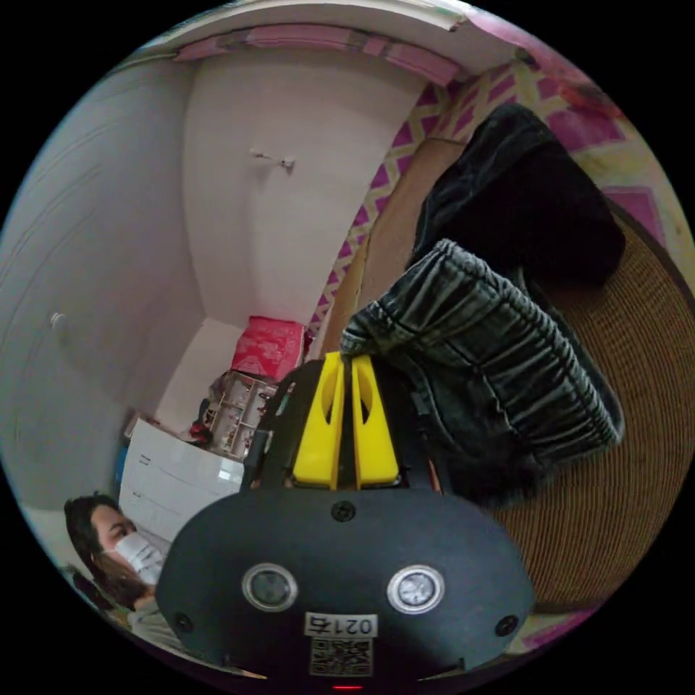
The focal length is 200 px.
Please tell me the depth of the spot at pixel (215,245) as seen from the camera. Report lengths in m. Use a full sentence.
The z-distance from the camera to the spot at pixel (215,245) is 2.13 m.

Please give distance of the spot at pixel (190,435) from the spot at pixel (231,258). Report lengths in m. Use a full sentence.
The spot at pixel (231,258) lies at a distance from the spot at pixel (190,435) of about 2.63 m.

Estimate the camera's range to the spot at pixel (190,435). Report lengths in m. Use a full sentence.
The z-distance from the camera to the spot at pixel (190,435) is 2.38 m.

Is the spot at pixel (228,269) farther from the camera than the spot at pixel (218,292), or is it the other way around? Use a full sentence.
As for the spot at pixel (228,269) and the spot at pixel (218,292), the farther away is the spot at pixel (218,292).

Please tell me the depth of the spot at pixel (235,426) as seen from the camera. Report lengths in m. Use a full sentence.
The range from the camera to the spot at pixel (235,426) is 2.96 m.

